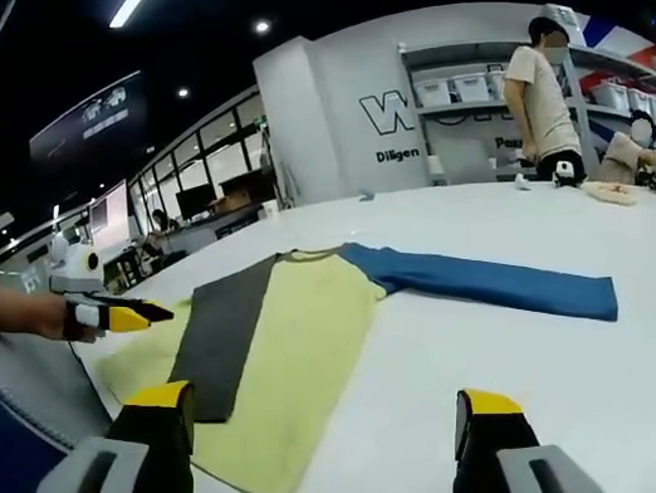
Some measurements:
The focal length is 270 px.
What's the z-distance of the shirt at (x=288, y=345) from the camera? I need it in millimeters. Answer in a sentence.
The estimated depth of the shirt at (x=288, y=345) from the camera is 258 millimeters.
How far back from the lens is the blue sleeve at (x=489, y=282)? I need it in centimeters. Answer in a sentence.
The blue sleeve at (x=489, y=282) lies at roughly 26.0 centimeters from the camera.
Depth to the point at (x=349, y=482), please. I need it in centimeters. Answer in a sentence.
The point at (x=349, y=482) lies at roughly 10.8 centimeters from the camera.
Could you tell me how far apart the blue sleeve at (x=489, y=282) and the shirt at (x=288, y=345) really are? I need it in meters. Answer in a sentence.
A string stretched from the blue sleeve at (x=489, y=282) to the shirt at (x=288, y=345) would measure 0.233 meters.
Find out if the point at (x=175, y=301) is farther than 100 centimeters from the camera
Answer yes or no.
no
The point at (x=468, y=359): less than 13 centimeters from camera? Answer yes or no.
no
